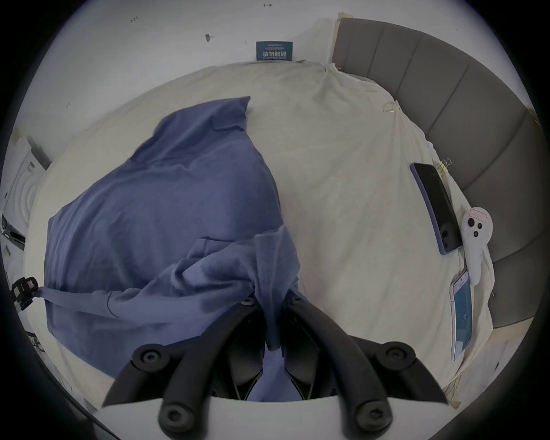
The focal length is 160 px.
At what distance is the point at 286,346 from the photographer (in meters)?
0.079

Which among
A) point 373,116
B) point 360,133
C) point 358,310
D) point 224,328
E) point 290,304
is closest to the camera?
point 224,328

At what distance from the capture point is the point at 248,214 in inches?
6.10

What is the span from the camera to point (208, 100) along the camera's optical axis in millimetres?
291

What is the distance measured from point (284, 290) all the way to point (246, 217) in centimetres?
8.1

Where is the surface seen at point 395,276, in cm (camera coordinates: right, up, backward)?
(13.6, -6.4, -14.6)

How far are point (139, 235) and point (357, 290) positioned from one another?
254mm

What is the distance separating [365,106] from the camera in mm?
284

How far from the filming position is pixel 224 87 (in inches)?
12.96

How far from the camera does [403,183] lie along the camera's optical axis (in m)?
0.194

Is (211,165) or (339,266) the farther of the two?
(211,165)

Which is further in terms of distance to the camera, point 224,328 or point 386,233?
point 386,233

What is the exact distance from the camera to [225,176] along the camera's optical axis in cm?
17.2

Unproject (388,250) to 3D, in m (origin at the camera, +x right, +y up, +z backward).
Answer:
(0.130, -0.034, -0.157)

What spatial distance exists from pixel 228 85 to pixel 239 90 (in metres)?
0.070

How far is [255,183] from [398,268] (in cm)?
18.9

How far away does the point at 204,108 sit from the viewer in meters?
0.196

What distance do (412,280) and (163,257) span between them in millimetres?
290

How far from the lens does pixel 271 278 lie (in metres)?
0.102

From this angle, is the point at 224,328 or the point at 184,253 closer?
the point at 224,328

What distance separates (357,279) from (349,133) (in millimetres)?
227

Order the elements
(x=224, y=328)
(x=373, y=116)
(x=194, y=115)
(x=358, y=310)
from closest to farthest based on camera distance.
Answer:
(x=224, y=328), (x=358, y=310), (x=194, y=115), (x=373, y=116)

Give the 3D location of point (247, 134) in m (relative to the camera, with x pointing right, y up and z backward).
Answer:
(-0.043, 0.132, -0.225)
